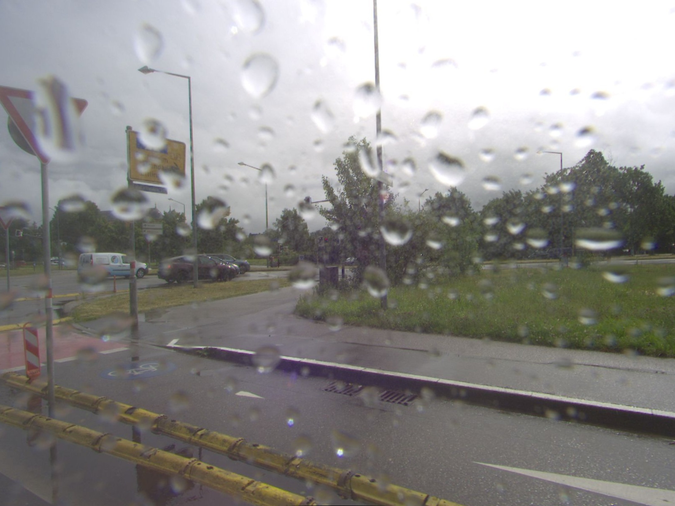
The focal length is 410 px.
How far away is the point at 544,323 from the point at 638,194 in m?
35.4

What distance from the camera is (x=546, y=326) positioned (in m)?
6.87

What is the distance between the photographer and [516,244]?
229 feet

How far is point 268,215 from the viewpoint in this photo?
41877 millimetres

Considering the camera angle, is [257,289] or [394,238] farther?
[257,289]

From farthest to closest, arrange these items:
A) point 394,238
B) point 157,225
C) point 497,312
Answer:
point 157,225
point 394,238
point 497,312

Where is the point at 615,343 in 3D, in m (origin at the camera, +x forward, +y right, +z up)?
(5.79, 3.89, -1.21)

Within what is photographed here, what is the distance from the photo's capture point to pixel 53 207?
555 inches

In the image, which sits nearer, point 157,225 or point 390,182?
point 390,182

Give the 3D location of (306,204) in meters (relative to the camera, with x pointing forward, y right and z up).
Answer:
(34.70, -2.60, 3.86)

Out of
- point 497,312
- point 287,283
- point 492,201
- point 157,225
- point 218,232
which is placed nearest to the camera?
point 497,312

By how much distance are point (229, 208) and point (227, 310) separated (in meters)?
53.1

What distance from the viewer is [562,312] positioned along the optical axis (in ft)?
27.2

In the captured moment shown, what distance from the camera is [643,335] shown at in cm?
598

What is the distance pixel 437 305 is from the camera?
8949 mm

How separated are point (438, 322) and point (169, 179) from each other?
7274mm

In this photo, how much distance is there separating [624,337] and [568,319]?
105 cm

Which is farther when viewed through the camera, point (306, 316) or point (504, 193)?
point (504, 193)

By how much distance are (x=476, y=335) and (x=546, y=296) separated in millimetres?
5180

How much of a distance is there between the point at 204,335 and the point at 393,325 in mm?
3712

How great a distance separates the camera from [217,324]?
9.25 meters

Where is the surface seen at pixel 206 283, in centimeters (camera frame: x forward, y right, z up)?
(2160, -682, -152)

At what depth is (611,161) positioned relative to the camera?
3668 cm
